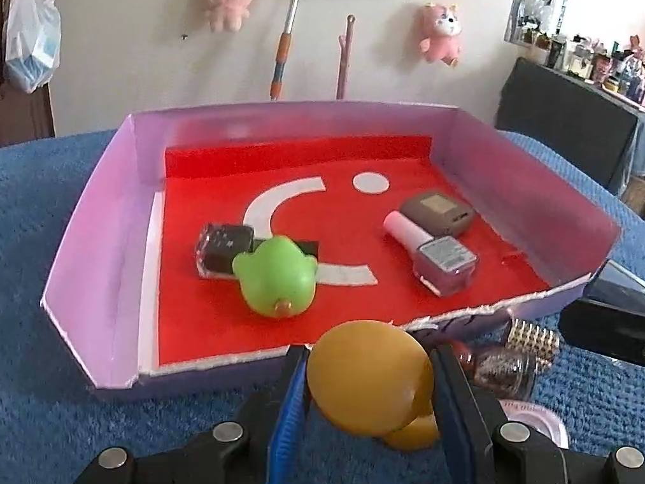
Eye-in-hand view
[request] To correct an aim that landed on the yellow toy at column 368, row 385 when the dark bottle at column 221, row 248 was the target, which way in the image should it move, left or right?
1: right
2: left
[reply] 2
[request] Suppose wrapping paper unrolled sideways across the frame reached the glittery bottle at column 506, row 363 first and the yellow toy at column 368, row 385 second. Which edge, left or right, did it start at?
1: right
2: left
[reply] 1
[request] Seen from the camera, does reaching the dark bottle at column 221, row 248 from its right put the hand between the pink nail polish bottle at column 435, row 255 and the dark bottle at column 221, row 248?
1: yes
2: no
[reply] 1
[request] A rangefinder aimed at the dark bottle at column 221, row 248 accidentally measured the yellow toy at column 368, row 385 instead. Is the resulting reading for the dark bottle at column 221, row 248 too low or too high?
1: too high
2: too low
[reply] 2
[request] Suppose the image is cut in two down the middle and only the right piece is saved. Is the glittery bottle at column 506, row 363 in the saved piece?
1: no
2: yes
[reply] 2
[request] If the column index for the green toy at column 277, row 284 were accidentally copied from the pink nail polish bottle at column 435, row 255, would it be too small or too large, with columns numbered left to right?
1: too large
2: too small
[reply] 1
